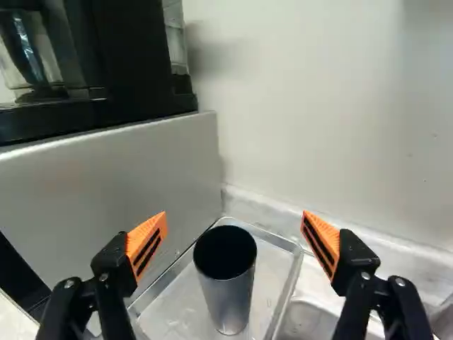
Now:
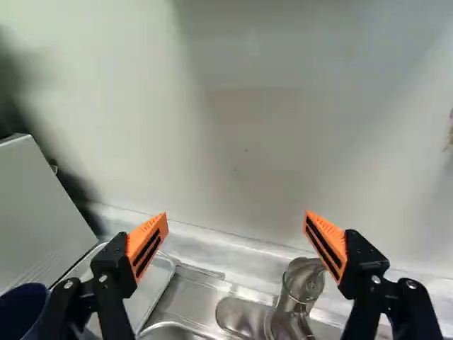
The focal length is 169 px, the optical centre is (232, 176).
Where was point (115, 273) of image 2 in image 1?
on the gripper
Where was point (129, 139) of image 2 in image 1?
[291, 122]
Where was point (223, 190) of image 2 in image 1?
[382, 177]
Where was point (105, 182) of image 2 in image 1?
[240, 163]
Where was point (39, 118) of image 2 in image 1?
[201, 103]
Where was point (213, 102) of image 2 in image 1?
[412, 86]
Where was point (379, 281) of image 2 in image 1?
on the gripper
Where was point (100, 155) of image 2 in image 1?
[248, 137]
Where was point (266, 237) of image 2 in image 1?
[417, 235]
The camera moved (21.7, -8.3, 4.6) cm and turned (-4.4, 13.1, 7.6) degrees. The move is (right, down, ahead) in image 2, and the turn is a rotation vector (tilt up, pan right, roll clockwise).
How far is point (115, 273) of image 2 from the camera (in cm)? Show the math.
In image 1: it moves with the camera, so can't triangulate
Depth by eye ≈ 10.8 cm
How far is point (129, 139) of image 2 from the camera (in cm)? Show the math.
In image 1: (291, 122)
Lens distortion: small
Corrected for the turn = (291, 122) rotated by (4.4, -13.1, -7.6) degrees = (243, 105)
Parallax in x = 243 - 129 = 114 px
Pixels from centre = 243 - 232 = 11 px
Depth = (focal length * move right - pixels from centre * move ahead) / parallax = (169 * 21.7 - 11 * 4.6) / 114 = (3667.3 - 50.6) / 114 = 3616.7 / 114 = 31.7 cm
